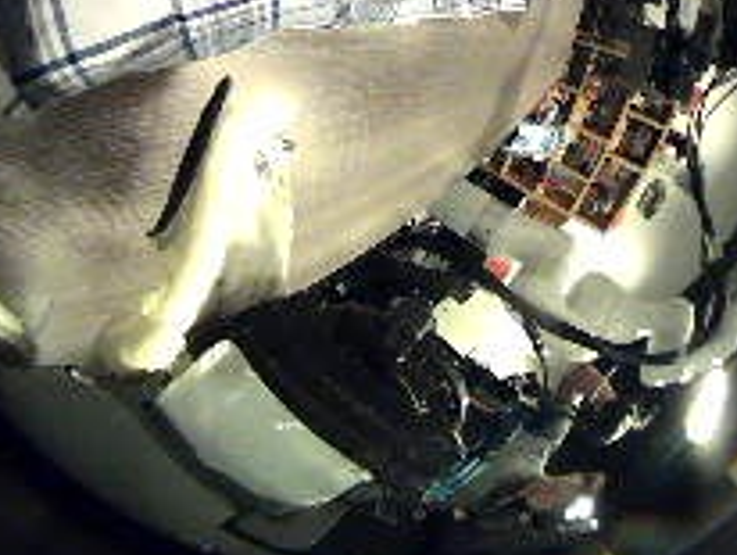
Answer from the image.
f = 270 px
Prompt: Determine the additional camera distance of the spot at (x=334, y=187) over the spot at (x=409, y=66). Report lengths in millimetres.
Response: 52

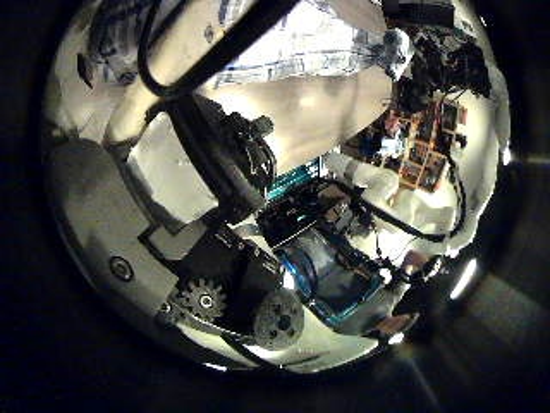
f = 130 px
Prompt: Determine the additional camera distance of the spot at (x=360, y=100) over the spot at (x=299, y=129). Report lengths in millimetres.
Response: 112

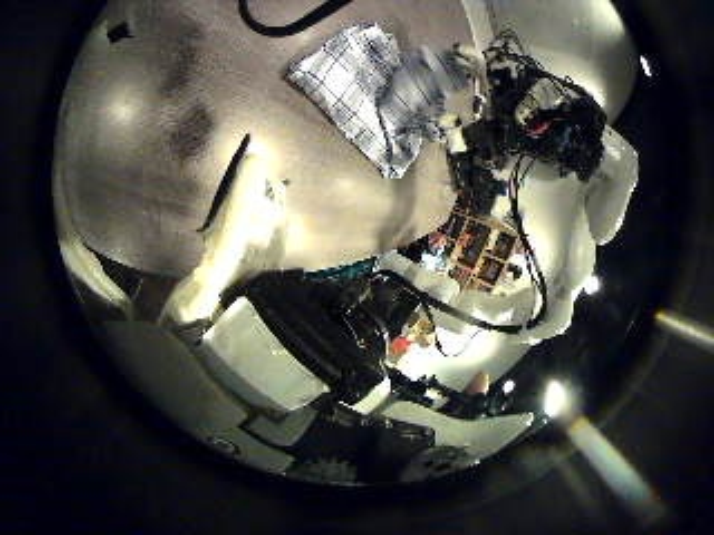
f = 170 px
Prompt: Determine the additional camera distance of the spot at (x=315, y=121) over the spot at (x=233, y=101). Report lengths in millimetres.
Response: 74

